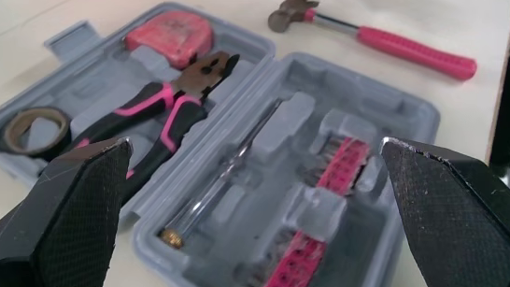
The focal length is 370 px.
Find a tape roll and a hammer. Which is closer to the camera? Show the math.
Tape roll: pixel (10, 135), depth ≈ 23.3 cm
Hammer: pixel (296, 8), depth ≈ 35.9 cm
Depths: 23.3 < 35.9
Answer: tape roll
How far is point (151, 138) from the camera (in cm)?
23.9
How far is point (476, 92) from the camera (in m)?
0.310
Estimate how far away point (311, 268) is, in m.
0.182
